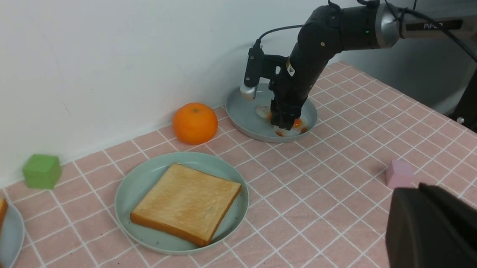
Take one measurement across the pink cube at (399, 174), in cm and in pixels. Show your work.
Physical size ≈ 4.4 cm
Edge pixels: (386, 174), (413, 174)
Apparent size = 413 − 386 = 27 px
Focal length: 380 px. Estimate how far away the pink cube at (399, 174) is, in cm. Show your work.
Depth = focal length × physical size ÷ apparent size = 380 × 4.4 ÷ 27 = 61.9 cm
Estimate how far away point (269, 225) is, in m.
0.563
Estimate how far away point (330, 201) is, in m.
0.619
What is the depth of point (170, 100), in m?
0.694
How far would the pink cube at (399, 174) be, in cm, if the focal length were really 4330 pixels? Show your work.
Depth = focal length × physical size ÷ apparent size = 4330 × 4.4 ÷ 27 = 705.6 cm
